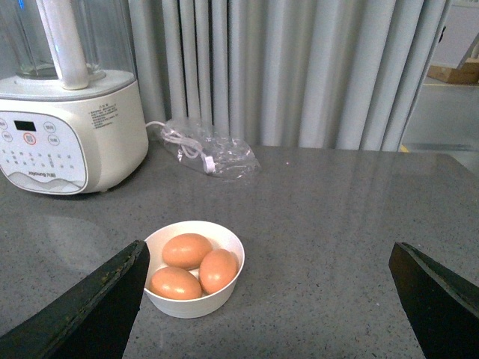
Prompt: Tell me the horizontal and vertical moves to align the end effector with the orange-brown egg @ (x=172, y=282).
Response: 7.6 cm to the left, 16.6 cm down

Prompt: How far off is the orange-brown egg @ (x=172, y=282) from whoever took this picture?
Response: 29.8 cm

